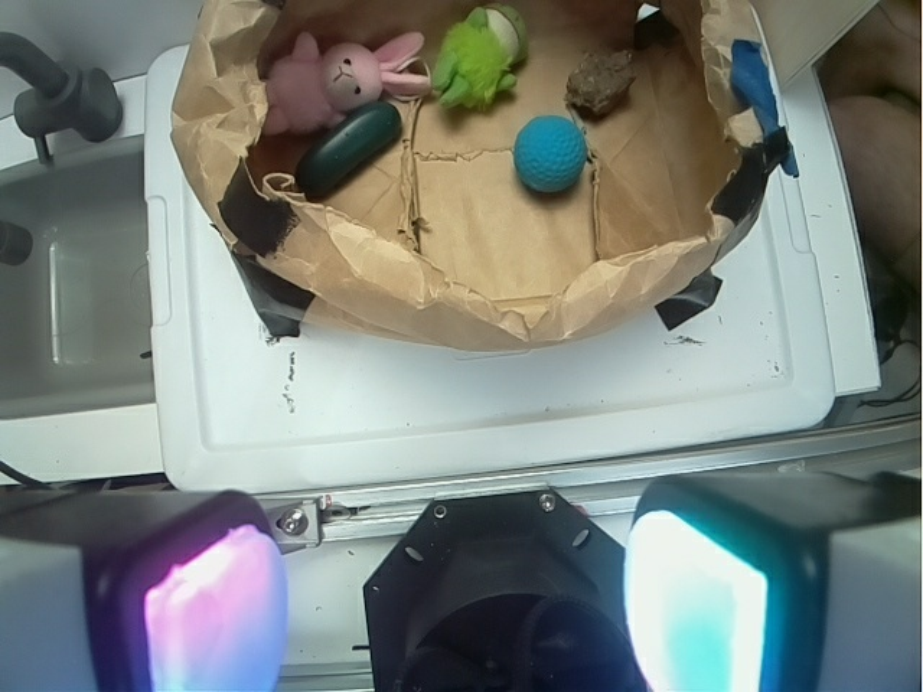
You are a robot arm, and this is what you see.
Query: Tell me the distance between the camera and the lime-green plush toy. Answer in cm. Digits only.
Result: 25.6
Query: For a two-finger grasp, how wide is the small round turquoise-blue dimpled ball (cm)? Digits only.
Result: 3.8
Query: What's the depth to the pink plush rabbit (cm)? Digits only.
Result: 25.1
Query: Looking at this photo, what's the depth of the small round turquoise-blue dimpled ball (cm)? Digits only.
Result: 24.3
